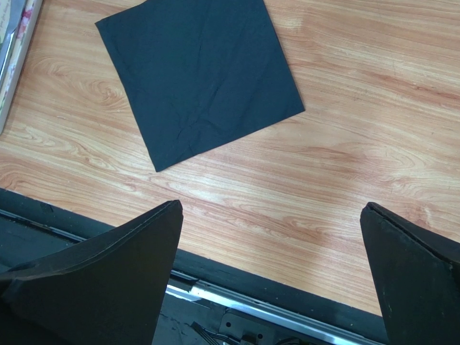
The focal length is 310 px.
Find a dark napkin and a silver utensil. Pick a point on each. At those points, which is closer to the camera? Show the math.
Dark napkin: at (195, 51), depth: about 36.8 cm
Silver utensil: at (7, 51), depth: about 40.9 cm
Comparison: 36.8 < 40.9
Answer: dark napkin
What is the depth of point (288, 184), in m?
0.360
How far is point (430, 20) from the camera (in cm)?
32.5
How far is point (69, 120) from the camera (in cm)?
40.4
